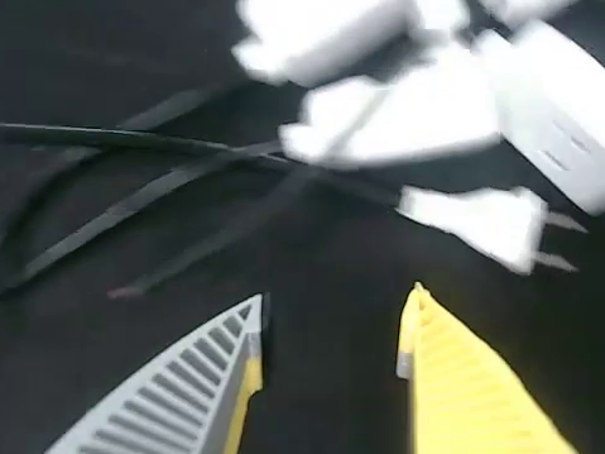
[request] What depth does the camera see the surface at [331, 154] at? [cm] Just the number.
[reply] 17.4
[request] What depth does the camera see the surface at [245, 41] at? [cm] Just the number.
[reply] 18.8
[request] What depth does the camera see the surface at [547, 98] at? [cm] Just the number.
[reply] 16.7
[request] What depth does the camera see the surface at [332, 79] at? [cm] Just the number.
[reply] 18.9
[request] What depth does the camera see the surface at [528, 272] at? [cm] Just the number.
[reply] 19.5
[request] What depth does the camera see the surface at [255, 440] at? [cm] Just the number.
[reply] 18.7
